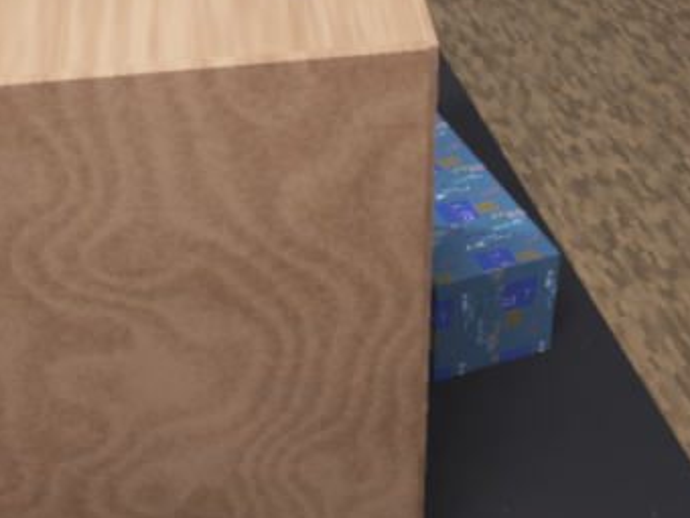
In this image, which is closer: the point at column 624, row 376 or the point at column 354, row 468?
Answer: the point at column 354, row 468
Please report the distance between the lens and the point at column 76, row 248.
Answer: 516 mm
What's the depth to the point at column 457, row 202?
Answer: 819 mm
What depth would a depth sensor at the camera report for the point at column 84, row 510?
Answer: 604 mm
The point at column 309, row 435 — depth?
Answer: 589 mm
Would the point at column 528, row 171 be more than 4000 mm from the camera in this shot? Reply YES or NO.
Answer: NO
